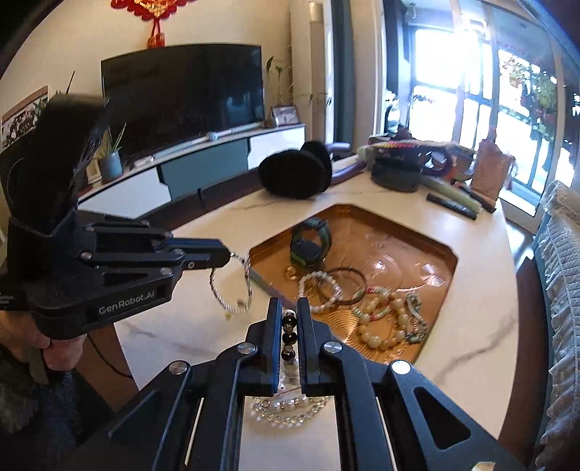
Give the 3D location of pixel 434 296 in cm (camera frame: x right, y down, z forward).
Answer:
(19.9, 6.7, 25.2)

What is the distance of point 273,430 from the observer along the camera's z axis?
14.5 cm

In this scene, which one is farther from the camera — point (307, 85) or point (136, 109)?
point (307, 85)

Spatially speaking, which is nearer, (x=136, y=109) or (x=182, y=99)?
(x=136, y=109)

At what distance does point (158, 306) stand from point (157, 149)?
117.2 centimetres

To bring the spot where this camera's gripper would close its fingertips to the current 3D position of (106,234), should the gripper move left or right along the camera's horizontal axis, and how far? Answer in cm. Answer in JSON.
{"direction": "left", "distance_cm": 12.7}

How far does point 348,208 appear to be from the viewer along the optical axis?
430mm

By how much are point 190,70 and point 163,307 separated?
1.39 meters

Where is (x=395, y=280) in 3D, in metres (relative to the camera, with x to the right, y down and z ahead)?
(0.147, 0.047, 0.281)

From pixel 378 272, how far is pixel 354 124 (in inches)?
85.29

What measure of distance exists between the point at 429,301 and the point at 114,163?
1.26 meters

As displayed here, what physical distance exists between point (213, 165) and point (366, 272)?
121.4 centimetres

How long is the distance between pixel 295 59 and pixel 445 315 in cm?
206.7

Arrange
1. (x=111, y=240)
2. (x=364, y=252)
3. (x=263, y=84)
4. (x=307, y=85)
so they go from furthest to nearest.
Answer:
(x=307, y=85) > (x=263, y=84) > (x=364, y=252) > (x=111, y=240)

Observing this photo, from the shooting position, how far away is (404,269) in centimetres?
29.8

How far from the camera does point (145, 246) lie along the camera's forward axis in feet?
0.47

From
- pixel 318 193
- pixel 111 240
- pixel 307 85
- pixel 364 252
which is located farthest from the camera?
pixel 307 85

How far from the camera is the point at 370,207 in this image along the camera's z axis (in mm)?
453

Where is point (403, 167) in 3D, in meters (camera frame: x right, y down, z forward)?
(0.331, -0.227, 0.553)

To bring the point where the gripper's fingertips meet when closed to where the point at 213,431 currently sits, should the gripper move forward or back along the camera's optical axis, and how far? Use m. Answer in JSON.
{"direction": "back", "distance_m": 0.089}

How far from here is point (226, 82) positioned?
1.14 metres

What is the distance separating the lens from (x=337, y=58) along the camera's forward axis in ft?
4.86

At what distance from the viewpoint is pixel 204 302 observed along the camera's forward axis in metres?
0.26

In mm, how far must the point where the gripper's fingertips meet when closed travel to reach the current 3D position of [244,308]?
143

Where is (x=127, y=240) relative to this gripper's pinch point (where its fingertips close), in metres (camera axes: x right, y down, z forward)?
(-0.117, -0.041, 0.001)

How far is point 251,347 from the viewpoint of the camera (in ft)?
0.26

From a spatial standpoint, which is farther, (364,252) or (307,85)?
(307,85)
